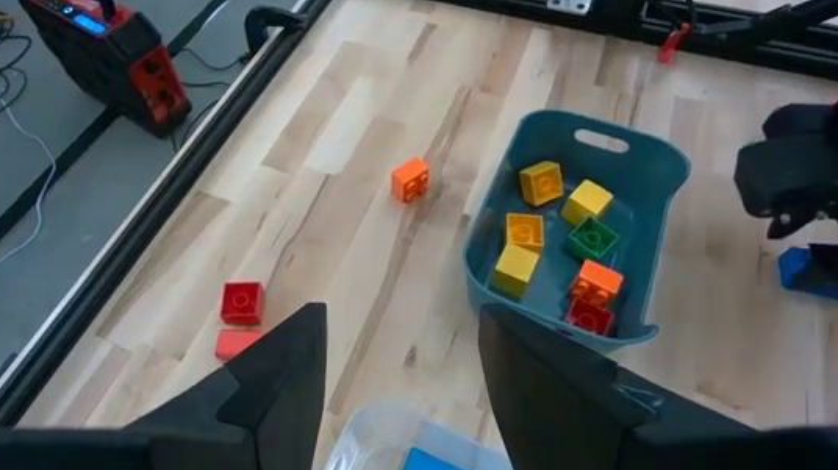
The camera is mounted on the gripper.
During a right-to-left gripper sweep in the camera's view, is the red cube at (241, 308) reached before or after the gripper's present spot?
after
Which side edge, left or right, would the teal tray at (638, 166) leave the frame through if it took the shortest horizontal path out?
right
Would it be false to say the red cube at (241, 308) is to the right of the yellow block at (590, 200) from the camera's view?
yes
If this image were shown on a transparent display and viewed from its back, is the yellow block at (590, 200) to the right or left of the orange block at (408, 180)?
left
